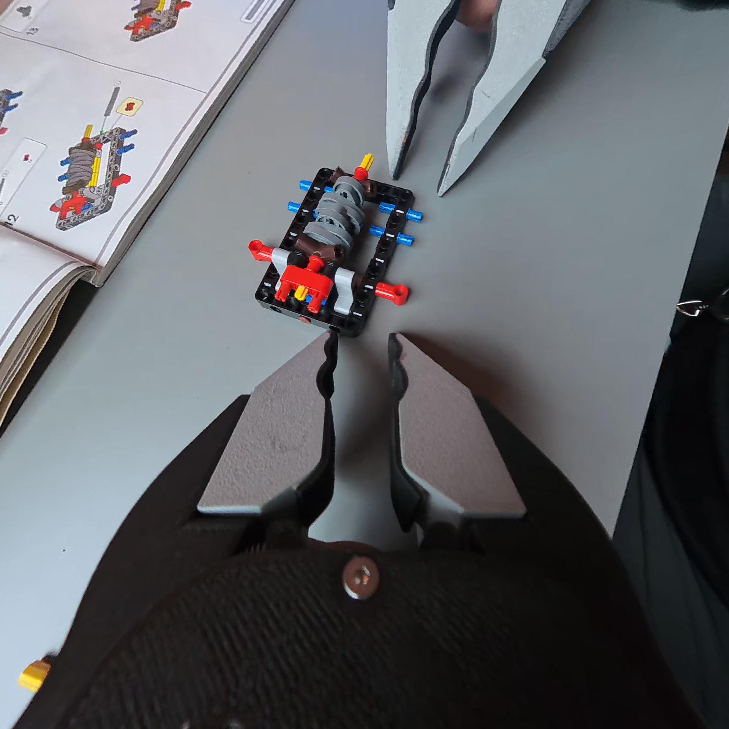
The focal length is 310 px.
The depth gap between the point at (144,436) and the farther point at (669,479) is 0.071 metres.
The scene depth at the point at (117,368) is 0.158 metres.
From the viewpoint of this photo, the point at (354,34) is 0.206 metres away.
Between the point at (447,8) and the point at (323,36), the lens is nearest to the point at (447,8).
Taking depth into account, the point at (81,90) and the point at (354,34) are 0.184 metres apart.
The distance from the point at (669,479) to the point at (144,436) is 0.339 metres.
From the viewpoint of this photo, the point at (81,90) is 0.200 metres away.
